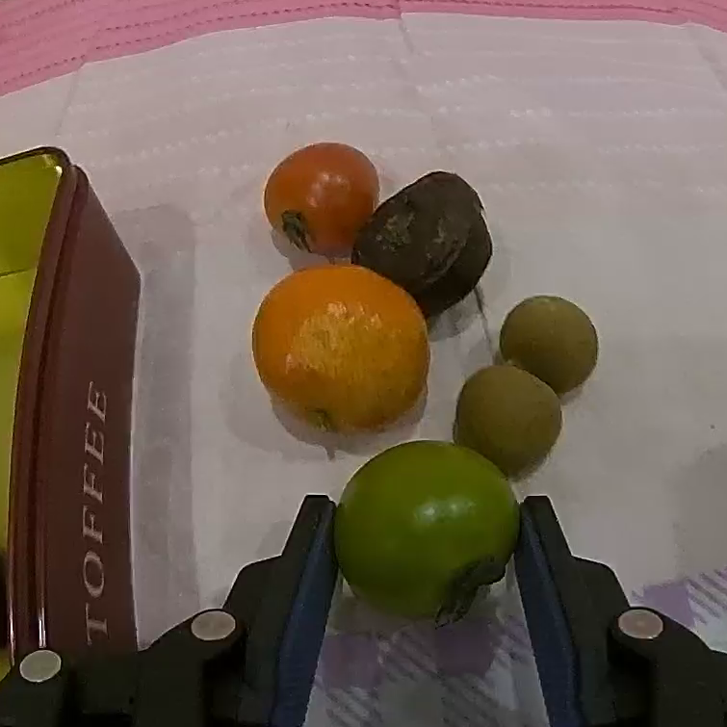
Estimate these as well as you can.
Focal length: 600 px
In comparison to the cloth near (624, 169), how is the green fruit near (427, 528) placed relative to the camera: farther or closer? closer
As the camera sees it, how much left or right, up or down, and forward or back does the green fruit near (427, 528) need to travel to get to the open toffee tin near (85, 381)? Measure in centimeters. 7.8 centimeters left / 2.5 centimeters up / 1.6 centimeters forward
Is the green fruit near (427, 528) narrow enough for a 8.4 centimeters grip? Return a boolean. true
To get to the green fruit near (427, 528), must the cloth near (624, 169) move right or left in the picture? left
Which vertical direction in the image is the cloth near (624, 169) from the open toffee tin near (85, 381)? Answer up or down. up
